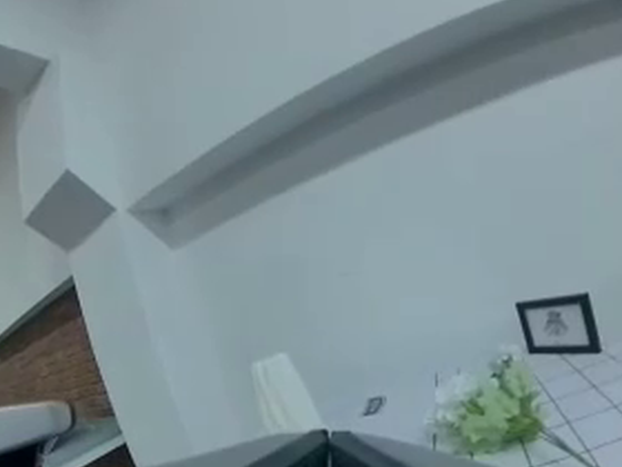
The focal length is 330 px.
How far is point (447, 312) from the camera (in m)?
0.807
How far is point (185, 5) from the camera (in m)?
0.845
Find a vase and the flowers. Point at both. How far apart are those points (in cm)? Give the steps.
Vase: at (283, 390), depth ~ 37.0 cm
Flowers: at (487, 414), depth ~ 36.5 cm
Gap across the image ~ 24.6 cm
Depth gap = 37.0 - 36.5 = 0.5 cm
Total distance = sqrt(gap across the image**2 + depth gap**2) = sqrt(24.6**2 + 0.5**2) = 24.6 cm
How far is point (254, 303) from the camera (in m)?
1.004
